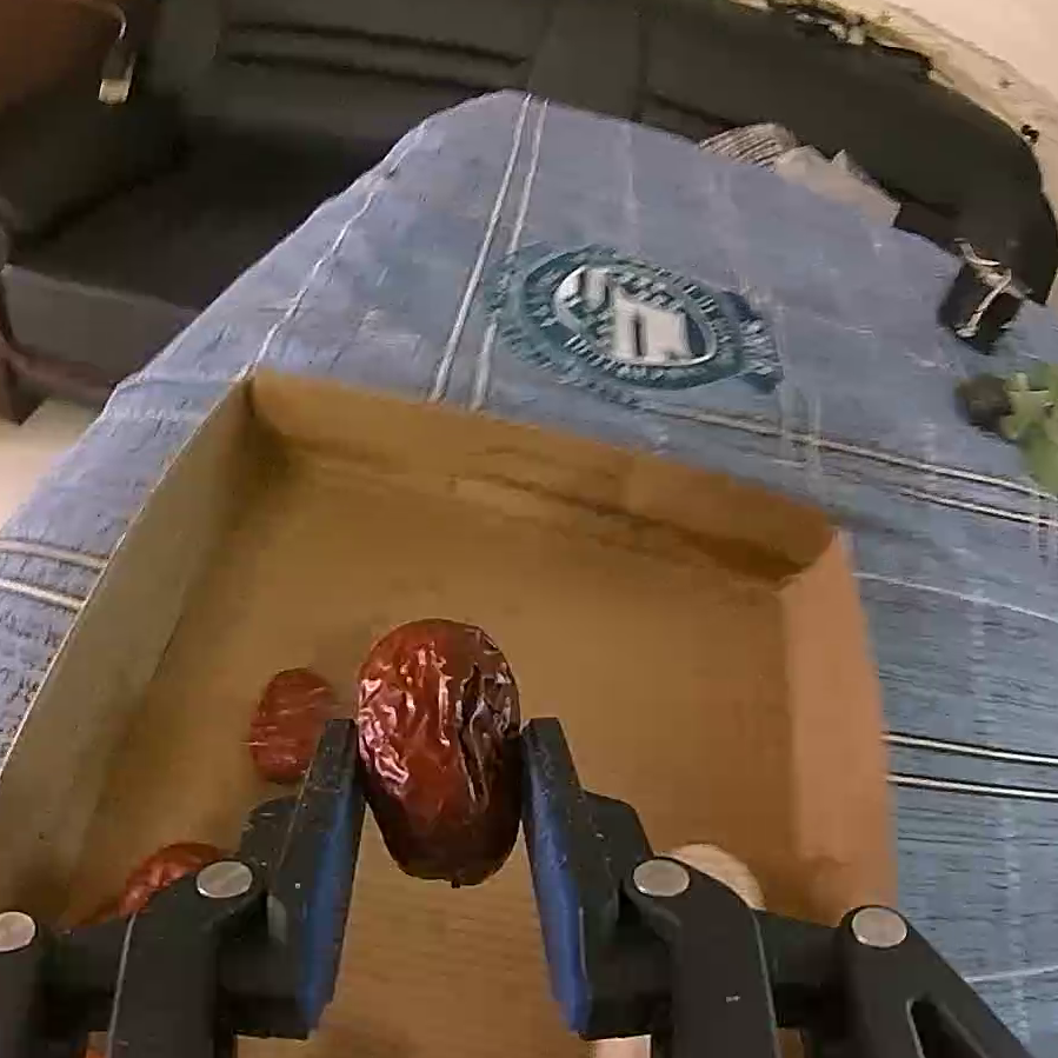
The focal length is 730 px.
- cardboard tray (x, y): (789, 545)
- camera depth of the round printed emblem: 33.7 cm
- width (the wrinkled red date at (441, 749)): 2.5 cm
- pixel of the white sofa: Not in the image
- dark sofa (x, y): (447, 42)
